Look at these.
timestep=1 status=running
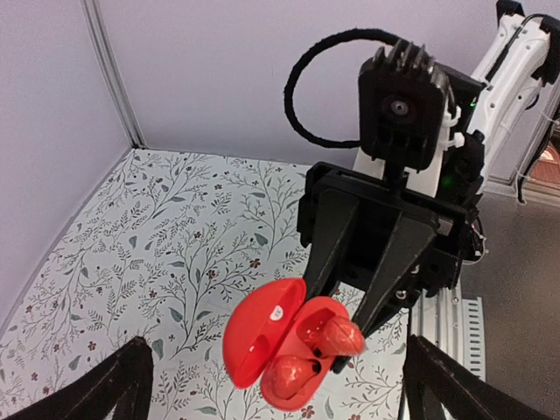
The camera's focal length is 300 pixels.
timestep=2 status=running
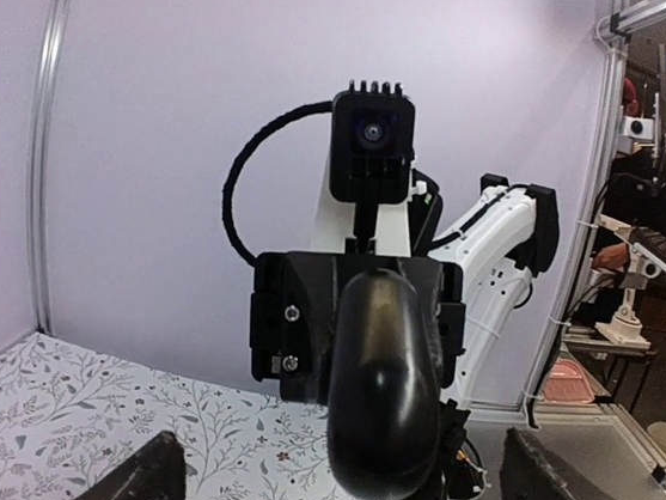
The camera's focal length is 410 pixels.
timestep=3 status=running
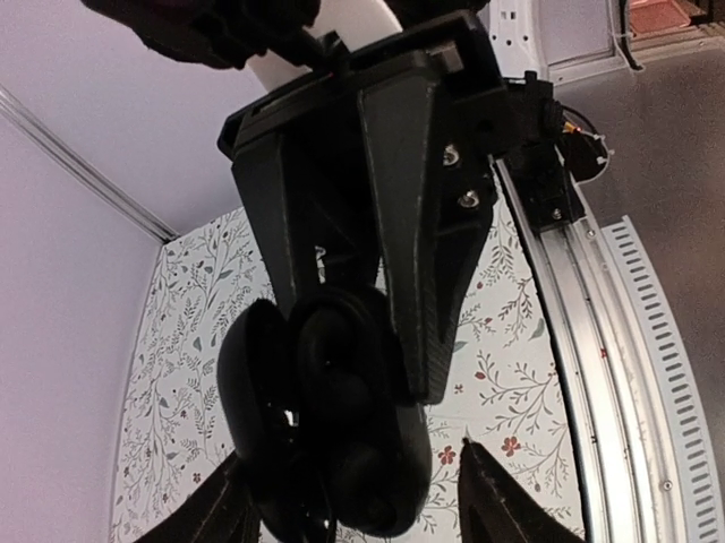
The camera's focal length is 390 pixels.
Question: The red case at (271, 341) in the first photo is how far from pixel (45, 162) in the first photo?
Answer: 26.0 inches

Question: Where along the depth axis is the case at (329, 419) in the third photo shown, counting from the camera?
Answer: 3.0 inches

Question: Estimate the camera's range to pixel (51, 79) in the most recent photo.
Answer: 19.4 inches

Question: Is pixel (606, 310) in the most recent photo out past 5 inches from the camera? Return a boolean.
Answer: true

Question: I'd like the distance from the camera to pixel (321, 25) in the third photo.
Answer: 4.0 inches

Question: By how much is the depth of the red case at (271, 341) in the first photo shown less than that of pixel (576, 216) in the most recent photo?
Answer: 11.5 inches

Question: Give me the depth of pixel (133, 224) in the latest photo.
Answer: 30.6 inches

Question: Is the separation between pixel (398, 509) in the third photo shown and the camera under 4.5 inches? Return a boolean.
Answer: true

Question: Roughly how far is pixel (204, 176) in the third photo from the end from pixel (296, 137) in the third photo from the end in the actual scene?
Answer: 8.9 inches

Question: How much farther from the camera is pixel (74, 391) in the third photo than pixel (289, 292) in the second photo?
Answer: 14.7 inches

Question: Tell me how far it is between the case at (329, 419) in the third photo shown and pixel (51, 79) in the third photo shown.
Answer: 31.0 inches

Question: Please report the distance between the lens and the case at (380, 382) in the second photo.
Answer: 3.1 inches

